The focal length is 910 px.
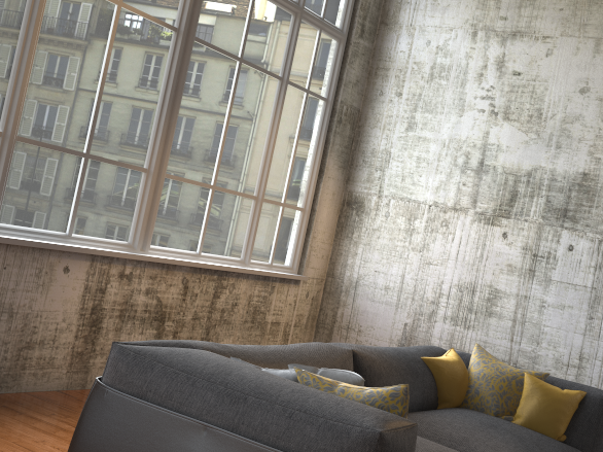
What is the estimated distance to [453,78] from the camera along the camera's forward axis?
834 cm

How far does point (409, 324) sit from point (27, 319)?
3616mm

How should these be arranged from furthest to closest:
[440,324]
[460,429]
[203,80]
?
[440,324], [203,80], [460,429]

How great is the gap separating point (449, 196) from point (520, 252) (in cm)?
86

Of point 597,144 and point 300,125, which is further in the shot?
point 300,125

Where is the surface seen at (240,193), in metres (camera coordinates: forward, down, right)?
(7.60, -0.27, -0.50)

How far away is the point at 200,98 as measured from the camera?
23.0 feet

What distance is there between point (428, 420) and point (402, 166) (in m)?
4.31

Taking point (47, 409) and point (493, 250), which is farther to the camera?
point (493, 250)

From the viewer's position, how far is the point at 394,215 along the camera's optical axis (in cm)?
849

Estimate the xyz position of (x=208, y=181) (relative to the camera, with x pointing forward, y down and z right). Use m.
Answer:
(7.25, -0.35, -0.73)

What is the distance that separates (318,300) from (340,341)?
1.48 ft

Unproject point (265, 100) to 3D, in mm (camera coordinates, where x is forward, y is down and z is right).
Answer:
(7681, -1051, -293)

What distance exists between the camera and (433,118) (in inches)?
331

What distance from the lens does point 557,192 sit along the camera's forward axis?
768cm

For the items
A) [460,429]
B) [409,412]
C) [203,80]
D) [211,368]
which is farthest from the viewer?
[203,80]

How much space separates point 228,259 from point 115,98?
1.87 metres

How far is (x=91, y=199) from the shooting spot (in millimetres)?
6271

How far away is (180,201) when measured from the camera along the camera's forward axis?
23.0 ft

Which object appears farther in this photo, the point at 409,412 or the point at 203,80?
the point at 203,80

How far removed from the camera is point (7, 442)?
15.8 feet

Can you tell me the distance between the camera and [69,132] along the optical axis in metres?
6.02

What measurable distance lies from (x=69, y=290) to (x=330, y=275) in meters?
3.19
